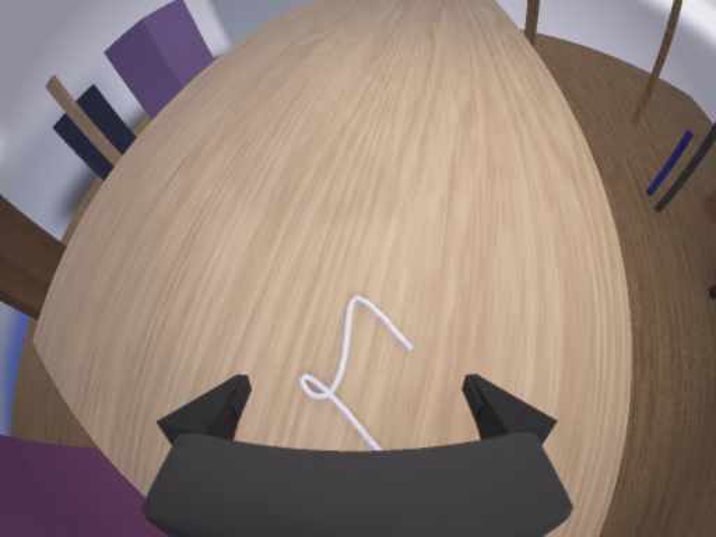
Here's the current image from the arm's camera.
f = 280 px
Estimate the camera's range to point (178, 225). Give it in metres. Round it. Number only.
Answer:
0.34
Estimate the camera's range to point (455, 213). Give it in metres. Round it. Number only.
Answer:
0.27
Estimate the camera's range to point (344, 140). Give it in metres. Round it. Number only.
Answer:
0.35
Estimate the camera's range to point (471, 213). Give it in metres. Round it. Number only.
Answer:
0.26
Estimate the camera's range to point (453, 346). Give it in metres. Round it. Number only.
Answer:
0.21
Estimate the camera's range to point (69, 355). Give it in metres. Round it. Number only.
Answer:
0.29
